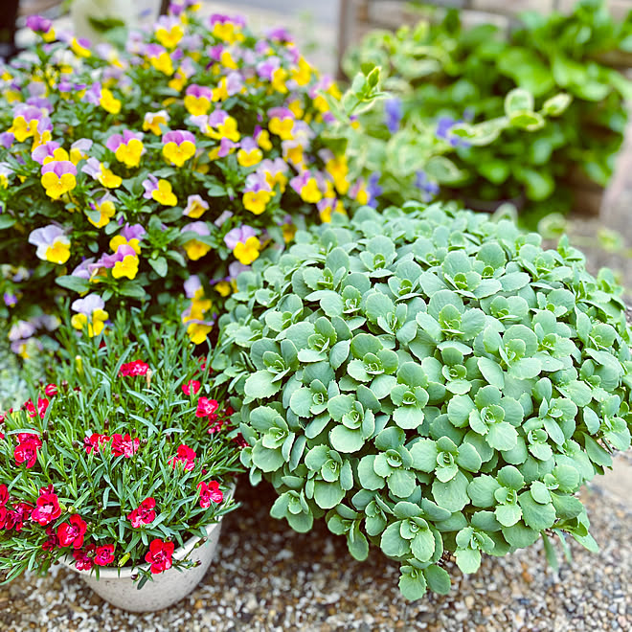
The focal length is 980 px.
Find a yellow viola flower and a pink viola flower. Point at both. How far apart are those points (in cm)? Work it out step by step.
Yellow viola flower: at (58, 178), depth ≈ 101.2 cm
Pink viola flower: at (51, 244), depth ≈ 104.5 cm
Gap across the image ≈ 6.8 cm
Depth gap = 104.5 - 101.2 = 3.3 cm
Straight-line distance = sqrt(gap across the image^2 + depth gap^2) = sqrt(6.8^2 + 3.3^2) = 7.6 cm
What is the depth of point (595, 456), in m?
0.925
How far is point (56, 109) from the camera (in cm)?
111.4
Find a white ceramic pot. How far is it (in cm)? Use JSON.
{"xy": [160, 583], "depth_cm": 95.4}
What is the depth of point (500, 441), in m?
0.875
